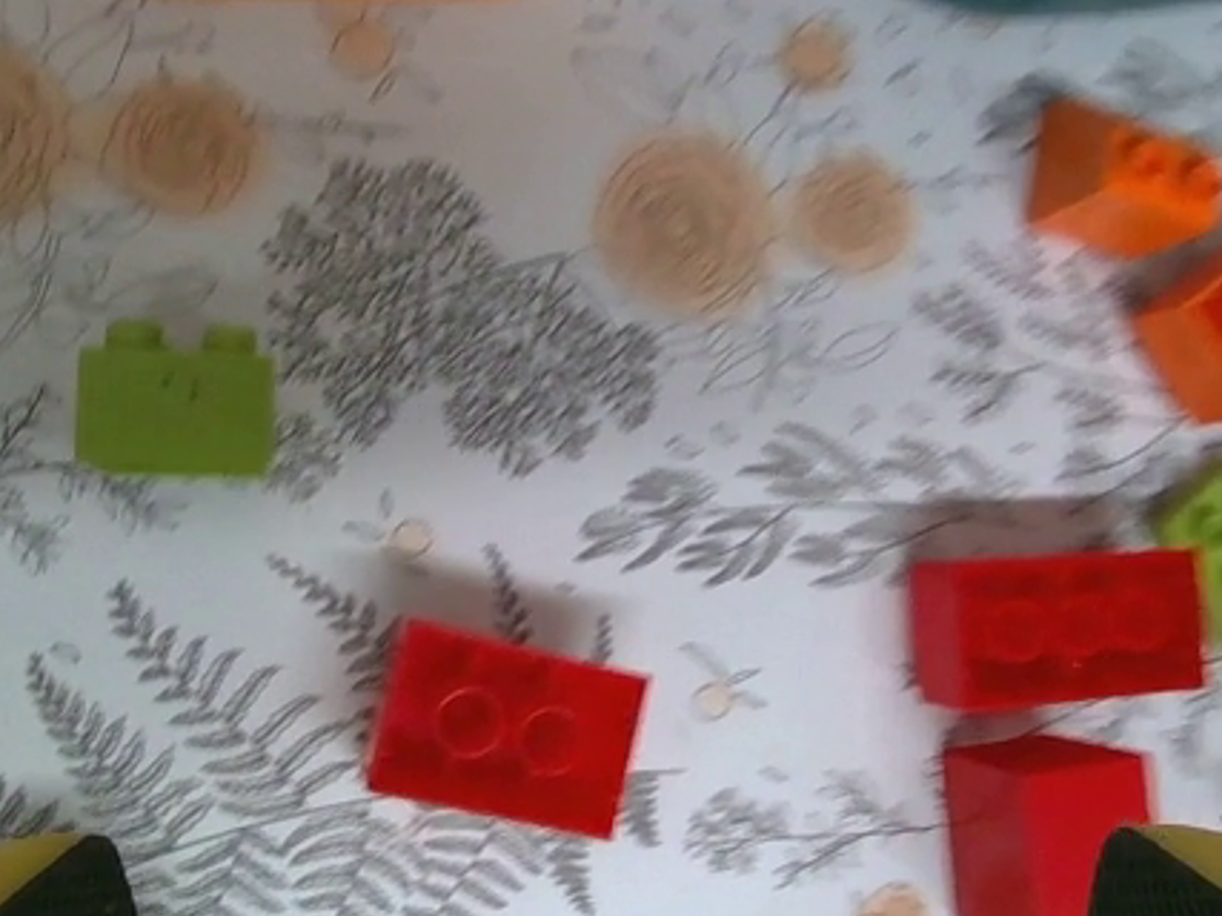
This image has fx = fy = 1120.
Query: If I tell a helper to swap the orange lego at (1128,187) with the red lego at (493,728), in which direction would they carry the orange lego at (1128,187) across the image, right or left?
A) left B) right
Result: A
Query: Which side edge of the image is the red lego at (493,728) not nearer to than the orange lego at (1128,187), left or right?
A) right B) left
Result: A
